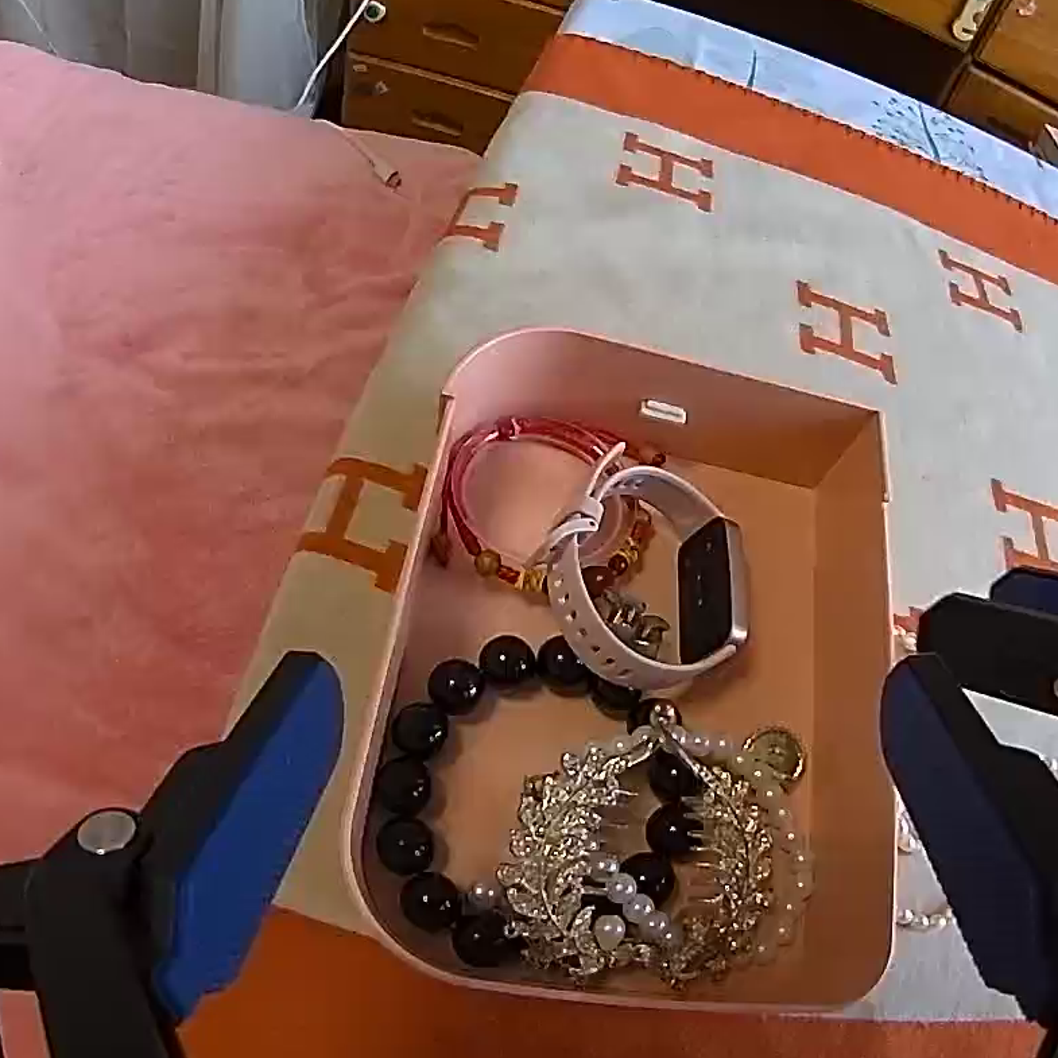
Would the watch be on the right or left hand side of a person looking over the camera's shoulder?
right
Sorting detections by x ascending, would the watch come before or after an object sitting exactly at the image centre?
after
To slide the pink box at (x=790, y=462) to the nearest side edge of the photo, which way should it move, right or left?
right
